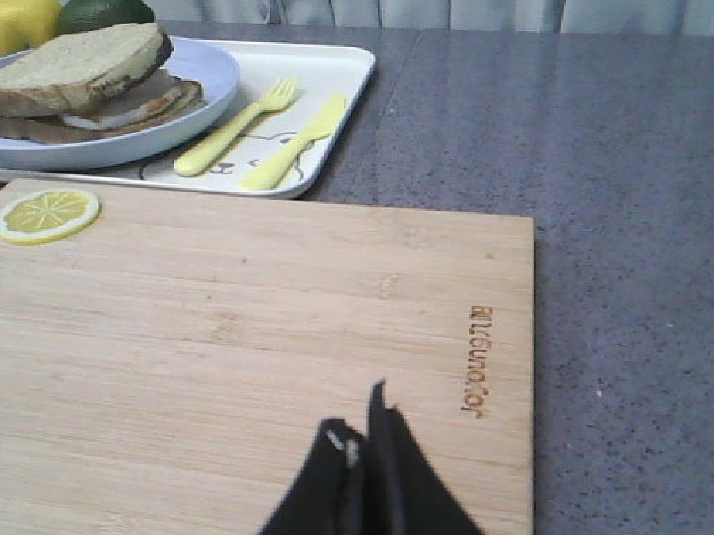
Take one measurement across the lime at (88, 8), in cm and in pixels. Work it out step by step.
Real size: about 7.2 cm
Endpoints: (60, 12), (141, 1)
Size in pixels = sqrt((141 - 60)^2 + (12 - 1)^2) = 82 px
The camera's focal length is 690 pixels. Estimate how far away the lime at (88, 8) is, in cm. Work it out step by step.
Depth = focal length * real size / size in pixels = 690 * 7.2 / 82 = 60.6 cm
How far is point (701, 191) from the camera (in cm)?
44.3
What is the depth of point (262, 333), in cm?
32.5
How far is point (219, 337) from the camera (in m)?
0.325
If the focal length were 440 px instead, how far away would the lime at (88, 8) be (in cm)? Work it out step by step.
Depth = focal length * real size / size in pixels = 440 * 7.2 / 82 = 38.6 cm
